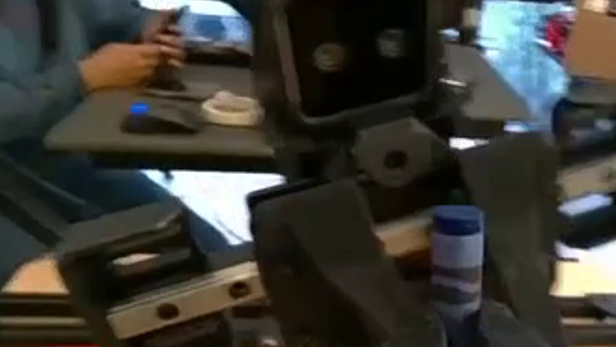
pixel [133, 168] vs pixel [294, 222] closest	pixel [294, 222]
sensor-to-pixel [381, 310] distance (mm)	137
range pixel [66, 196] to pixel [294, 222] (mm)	612
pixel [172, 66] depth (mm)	1322
